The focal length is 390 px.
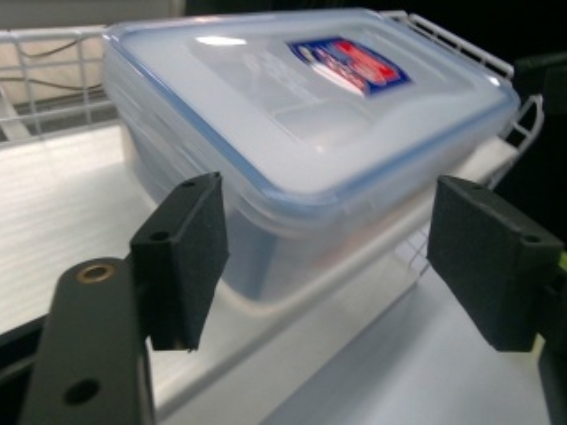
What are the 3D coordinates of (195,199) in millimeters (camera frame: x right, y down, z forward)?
(-21, -3, 95)

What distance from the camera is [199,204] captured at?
0.092 m

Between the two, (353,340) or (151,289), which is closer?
(151,289)

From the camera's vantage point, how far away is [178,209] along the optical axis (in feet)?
0.294

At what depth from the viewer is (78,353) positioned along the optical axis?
0.057m

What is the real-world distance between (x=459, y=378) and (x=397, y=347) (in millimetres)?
70

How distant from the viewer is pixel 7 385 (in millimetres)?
68

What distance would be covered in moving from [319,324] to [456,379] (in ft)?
0.506

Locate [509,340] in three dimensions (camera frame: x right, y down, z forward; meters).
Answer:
(0.050, 0.028, 0.081)

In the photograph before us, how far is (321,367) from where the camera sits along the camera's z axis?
34.6 centimetres

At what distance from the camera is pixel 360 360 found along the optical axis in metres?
0.374

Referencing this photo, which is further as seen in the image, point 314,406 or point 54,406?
point 314,406

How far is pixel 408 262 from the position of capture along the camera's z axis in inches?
18.14

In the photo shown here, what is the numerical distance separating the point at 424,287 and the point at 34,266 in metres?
0.408

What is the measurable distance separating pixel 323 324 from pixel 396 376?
8.8 centimetres

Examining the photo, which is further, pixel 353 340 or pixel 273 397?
pixel 353 340

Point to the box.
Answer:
(309, 114)

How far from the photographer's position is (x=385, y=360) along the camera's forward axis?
38.0cm
